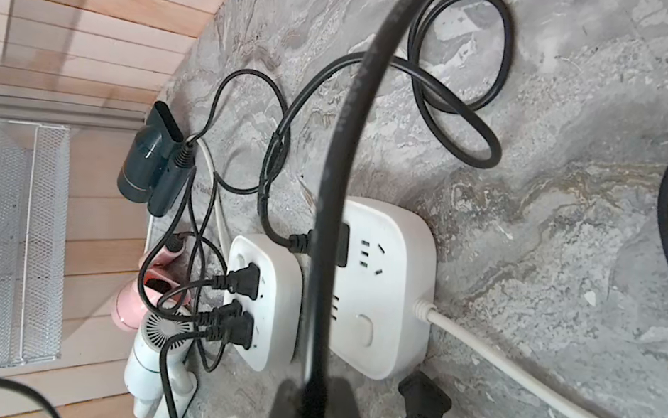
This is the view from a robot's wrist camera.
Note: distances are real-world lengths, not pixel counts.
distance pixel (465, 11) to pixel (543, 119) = 8.3 cm.
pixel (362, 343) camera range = 31.9 cm.
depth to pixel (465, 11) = 28.3 cm.
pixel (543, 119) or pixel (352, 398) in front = Pixel (352, 398).
